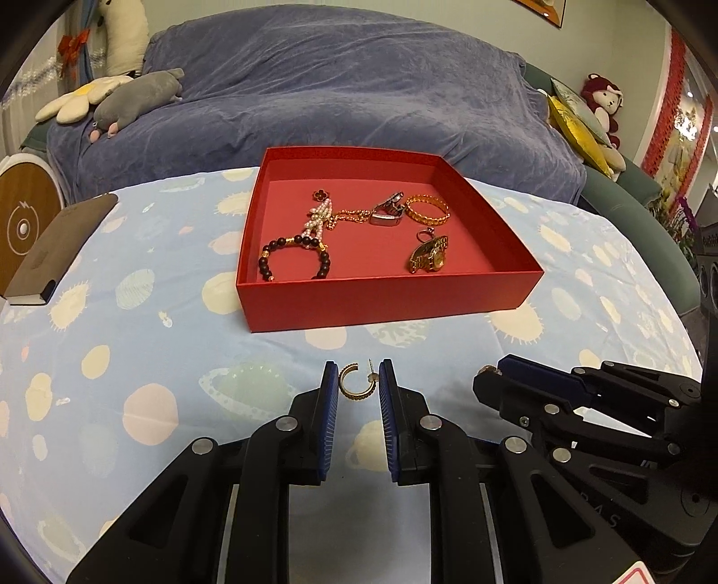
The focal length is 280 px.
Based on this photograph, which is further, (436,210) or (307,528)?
(436,210)

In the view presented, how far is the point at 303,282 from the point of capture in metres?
0.160

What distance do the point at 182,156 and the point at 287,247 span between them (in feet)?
2.356

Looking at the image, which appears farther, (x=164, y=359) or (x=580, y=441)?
(x=164, y=359)

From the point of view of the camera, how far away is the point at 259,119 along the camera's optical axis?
64.0 cm

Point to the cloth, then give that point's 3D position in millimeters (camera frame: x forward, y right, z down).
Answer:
(135, 360), at (156, -170, 43)

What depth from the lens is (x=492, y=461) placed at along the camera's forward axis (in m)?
0.065

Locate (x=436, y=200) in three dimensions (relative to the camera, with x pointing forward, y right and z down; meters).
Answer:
(0.334, 0.098, -0.132)

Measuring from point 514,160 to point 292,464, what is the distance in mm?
1098

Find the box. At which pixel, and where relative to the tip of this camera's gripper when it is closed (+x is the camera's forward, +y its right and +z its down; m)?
(386,301), offset (0.060, 0.018, -0.035)

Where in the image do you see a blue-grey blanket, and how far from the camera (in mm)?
(341,90), 830 mm

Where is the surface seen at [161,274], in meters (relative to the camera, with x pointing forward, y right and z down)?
(0.211, -0.186, -0.026)

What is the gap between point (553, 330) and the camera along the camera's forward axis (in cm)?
22.9

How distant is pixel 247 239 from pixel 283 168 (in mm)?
183

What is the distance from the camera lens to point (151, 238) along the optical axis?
240 mm

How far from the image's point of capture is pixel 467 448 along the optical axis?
0.217 feet

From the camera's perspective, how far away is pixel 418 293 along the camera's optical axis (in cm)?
19.0

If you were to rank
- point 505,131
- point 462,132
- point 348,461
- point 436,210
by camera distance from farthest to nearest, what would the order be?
1. point 505,131
2. point 462,132
3. point 436,210
4. point 348,461

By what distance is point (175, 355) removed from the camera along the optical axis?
166mm

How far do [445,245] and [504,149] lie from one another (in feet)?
2.695
